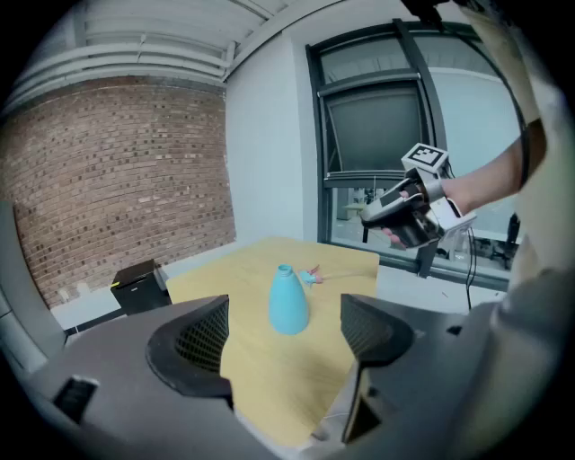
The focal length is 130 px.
(1) How much distance separates the camera from pixel column 212, row 283 in cm? Number only.
Solution: 40.6
(2) What's the camera depth reading for pixel column 210, row 198 in cm? Number only.
Solution: 153.4
(3) Is pixel column 297, row 318 at less than 41cm from the camera?
Solution: yep
(4) I want the one farther from the camera, pixel column 366, row 265 or pixel column 297, row 340.
Solution: pixel column 366, row 265
(5) How far away does pixel column 226, row 236 sit from the point where this was shot in cm? Number only.
Solution: 178.3
(6) How distant is pixel column 297, row 318 from pixel column 297, row 340 in cm? Number only.
Solution: 4.9
(7) Could you work out the distance between pixel column 366, row 265 and pixel column 210, row 198 in cm? Number only.
Solution: 172.4
(8) what is distance between pixel column 212, row 283 and pixel column 214, row 167
Use cm. Number only.
Solution: 159.1
